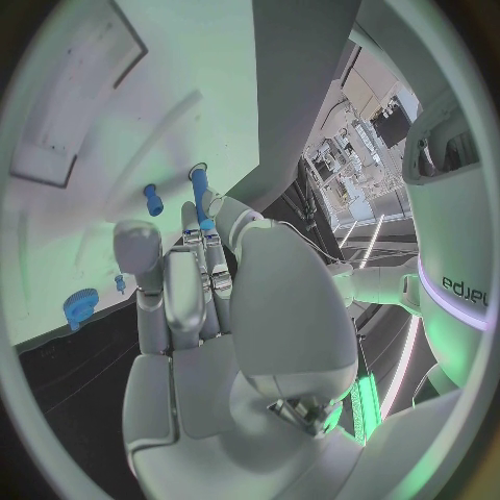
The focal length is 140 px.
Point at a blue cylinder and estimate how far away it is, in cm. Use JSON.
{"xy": [155, 207], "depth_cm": 9.9}
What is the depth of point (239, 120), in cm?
11.8
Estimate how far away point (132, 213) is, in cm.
10.9
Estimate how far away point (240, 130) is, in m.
0.131
